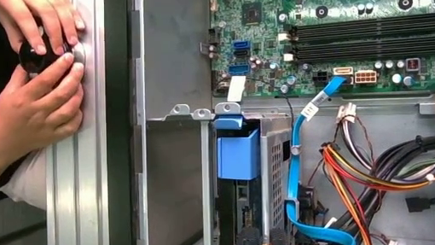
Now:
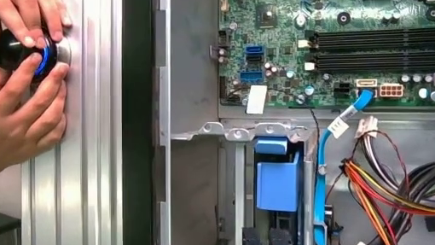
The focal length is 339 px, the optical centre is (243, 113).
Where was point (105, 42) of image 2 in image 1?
hidden
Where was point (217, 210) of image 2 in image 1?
hidden
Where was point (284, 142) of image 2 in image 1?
[239, 119]
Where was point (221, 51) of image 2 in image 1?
[211, 47]
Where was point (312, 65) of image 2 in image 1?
[291, 56]
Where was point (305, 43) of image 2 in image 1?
[284, 36]
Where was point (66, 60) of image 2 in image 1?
[82, 61]
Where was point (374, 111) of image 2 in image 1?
[354, 98]
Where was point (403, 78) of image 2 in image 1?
[377, 65]
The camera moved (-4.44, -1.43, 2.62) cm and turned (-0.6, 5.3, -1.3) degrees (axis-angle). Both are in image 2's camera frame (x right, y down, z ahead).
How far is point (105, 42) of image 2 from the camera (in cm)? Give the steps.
Same point in image 1: hidden, so can't triangulate
Depth ≈ 39.5 cm
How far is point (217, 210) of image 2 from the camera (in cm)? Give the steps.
Same point in image 1: hidden, so can't triangulate
Depth ≈ 34.9 cm
